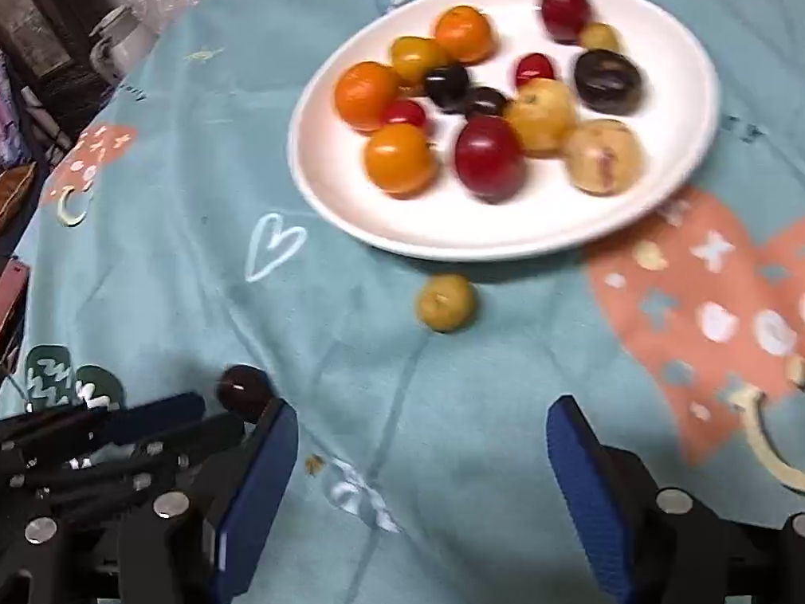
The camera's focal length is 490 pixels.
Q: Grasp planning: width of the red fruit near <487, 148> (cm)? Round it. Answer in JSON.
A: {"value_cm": 3}
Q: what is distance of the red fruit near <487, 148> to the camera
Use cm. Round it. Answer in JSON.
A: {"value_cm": 23}
